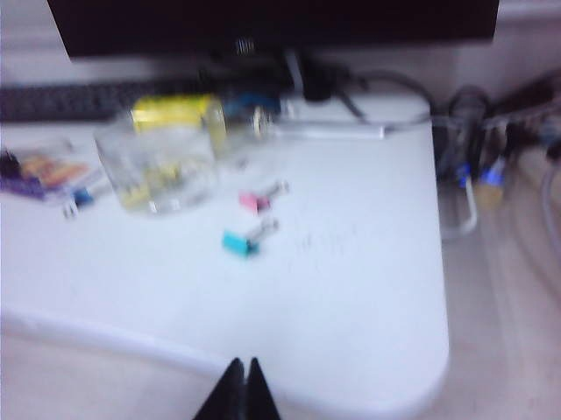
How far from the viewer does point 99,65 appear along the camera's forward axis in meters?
0.66

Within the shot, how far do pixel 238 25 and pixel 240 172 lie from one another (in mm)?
186

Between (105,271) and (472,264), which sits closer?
(105,271)

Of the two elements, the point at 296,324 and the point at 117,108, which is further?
the point at 117,108

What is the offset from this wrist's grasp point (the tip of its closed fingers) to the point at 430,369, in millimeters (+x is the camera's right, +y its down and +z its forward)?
(86, 48, 117)

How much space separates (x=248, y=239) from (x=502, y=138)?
327 millimetres

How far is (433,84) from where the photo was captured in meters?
0.55

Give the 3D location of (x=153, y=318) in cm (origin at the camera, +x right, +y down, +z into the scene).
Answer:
(-8.6, 7.2, 26.1)

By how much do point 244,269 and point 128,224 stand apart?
13.1cm

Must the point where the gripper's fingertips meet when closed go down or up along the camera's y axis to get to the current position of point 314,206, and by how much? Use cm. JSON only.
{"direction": "up", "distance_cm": 3.9}

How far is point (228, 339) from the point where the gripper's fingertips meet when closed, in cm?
15.4

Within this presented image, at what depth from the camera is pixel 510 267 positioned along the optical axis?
34.6 cm

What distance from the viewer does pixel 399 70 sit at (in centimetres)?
55.1

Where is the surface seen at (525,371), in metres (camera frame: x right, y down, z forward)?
(0.160, 0.109, 0.266)

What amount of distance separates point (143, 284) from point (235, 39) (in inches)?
12.75

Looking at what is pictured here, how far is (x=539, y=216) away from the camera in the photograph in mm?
399

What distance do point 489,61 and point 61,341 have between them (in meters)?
0.57

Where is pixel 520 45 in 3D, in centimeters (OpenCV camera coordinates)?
(29.2, -20.4, 49.7)

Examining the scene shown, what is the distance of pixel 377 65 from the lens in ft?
1.82

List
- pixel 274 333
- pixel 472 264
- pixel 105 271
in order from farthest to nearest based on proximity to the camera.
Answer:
pixel 472 264 > pixel 105 271 > pixel 274 333

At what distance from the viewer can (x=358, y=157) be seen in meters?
0.41

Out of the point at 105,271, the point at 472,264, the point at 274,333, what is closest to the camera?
the point at 274,333

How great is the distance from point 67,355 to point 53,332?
0.146ft

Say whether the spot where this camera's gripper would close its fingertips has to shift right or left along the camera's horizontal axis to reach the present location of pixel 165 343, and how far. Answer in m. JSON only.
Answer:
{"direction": "left", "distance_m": 0.065}

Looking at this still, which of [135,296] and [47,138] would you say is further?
[47,138]

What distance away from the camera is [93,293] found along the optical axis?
28.7 centimetres

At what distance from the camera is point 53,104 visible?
58.5 centimetres
